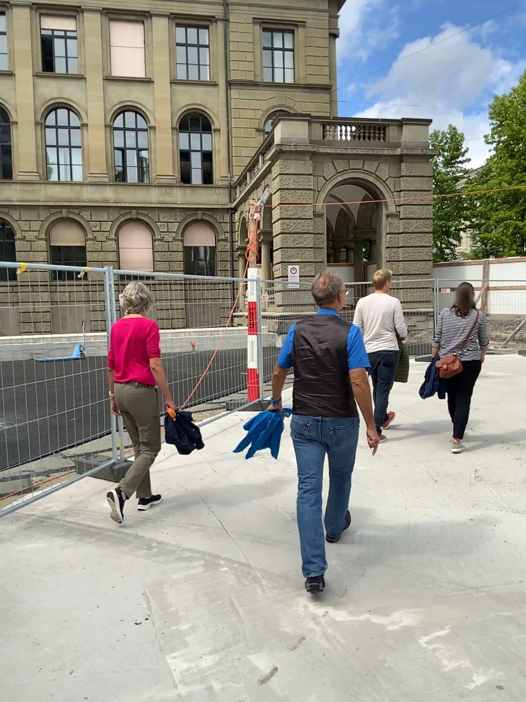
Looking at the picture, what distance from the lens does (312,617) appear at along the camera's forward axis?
9.37 ft

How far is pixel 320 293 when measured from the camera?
3254 mm

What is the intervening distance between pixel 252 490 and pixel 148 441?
0.99 m

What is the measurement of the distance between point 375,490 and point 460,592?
1.66m

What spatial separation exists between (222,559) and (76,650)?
41.5 inches

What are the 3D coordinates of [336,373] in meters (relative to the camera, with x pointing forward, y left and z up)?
(3.18, -0.40, -0.13)

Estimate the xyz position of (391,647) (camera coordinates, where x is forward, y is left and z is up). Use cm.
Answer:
(259, -57, -132)

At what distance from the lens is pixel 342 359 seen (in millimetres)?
3186

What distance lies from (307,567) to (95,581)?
1.24 meters

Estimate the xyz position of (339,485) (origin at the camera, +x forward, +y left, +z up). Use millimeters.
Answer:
(3637, -472, -851)

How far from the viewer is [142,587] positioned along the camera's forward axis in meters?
3.26

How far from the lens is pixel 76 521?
4.39m

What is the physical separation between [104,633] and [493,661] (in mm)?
1778

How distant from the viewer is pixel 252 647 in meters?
2.64

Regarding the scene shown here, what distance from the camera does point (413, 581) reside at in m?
3.16

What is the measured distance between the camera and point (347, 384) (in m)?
3.20

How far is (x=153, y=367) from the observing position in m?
4.38
